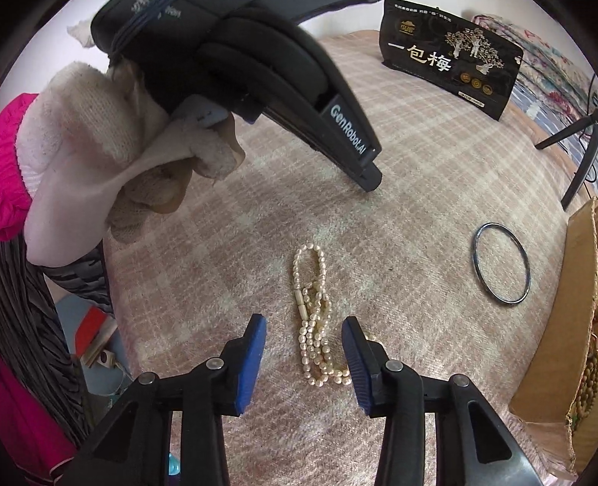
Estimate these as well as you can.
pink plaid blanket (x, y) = (x=412, y=184)
